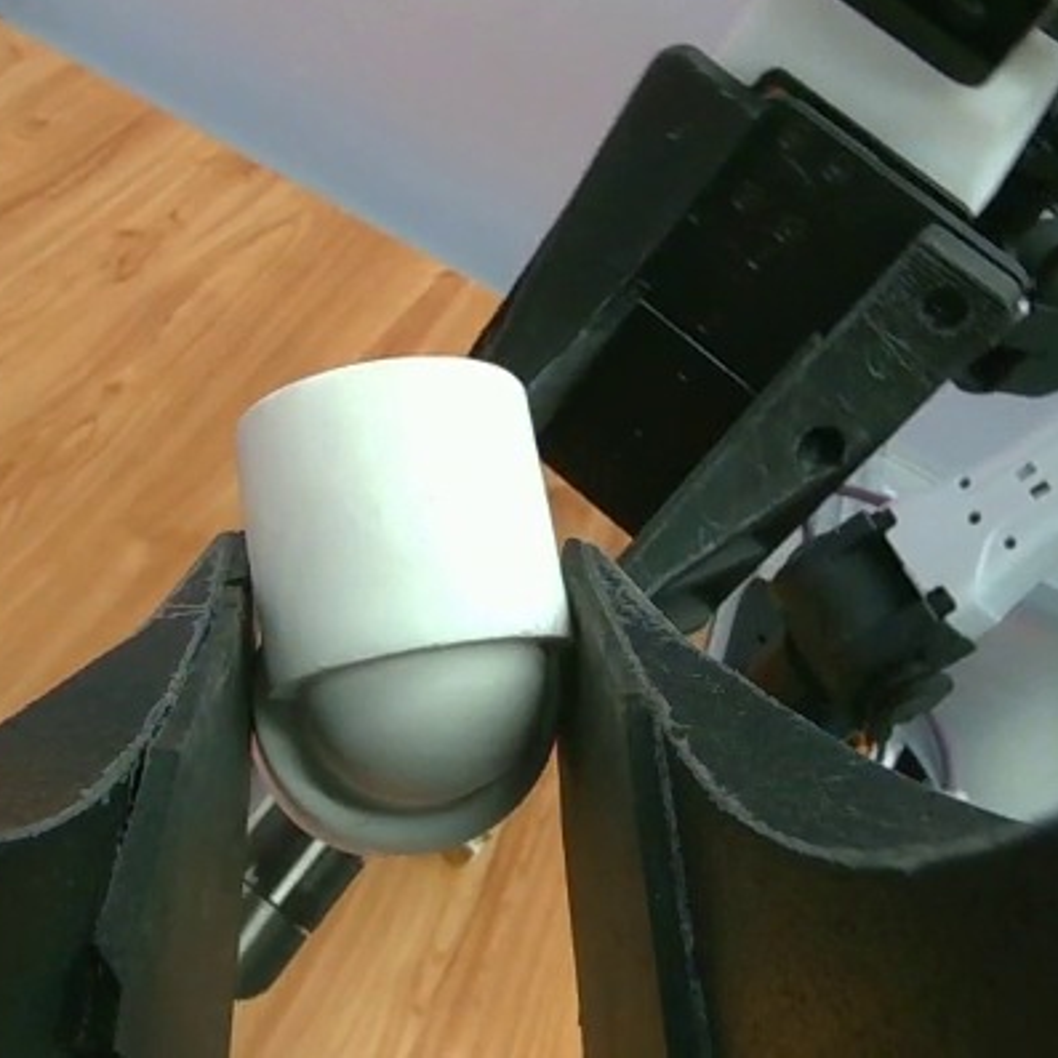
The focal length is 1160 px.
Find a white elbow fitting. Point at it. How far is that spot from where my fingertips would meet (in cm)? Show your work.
Where the fingertips would meet: at (417, 564), depth: about 14.9 cm
White elbow fitting: at (387, 459), depth: about 11.6 cm
Forward = object depth - fingertip depth = 11.6 - 14.9 = -3.3 cm
Right of the fingertips: about -0.3 cm
Down from the fingertips: about -1.4 cm
Total distance = sqrt(forward^2 + right^2 + down^2) = sqrt((-3.3)^2 + (-0.3)^2 + (-1.4)^2) = 3.6 cm
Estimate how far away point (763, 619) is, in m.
0.66
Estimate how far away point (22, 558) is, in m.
0.56
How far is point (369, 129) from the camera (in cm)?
87.1
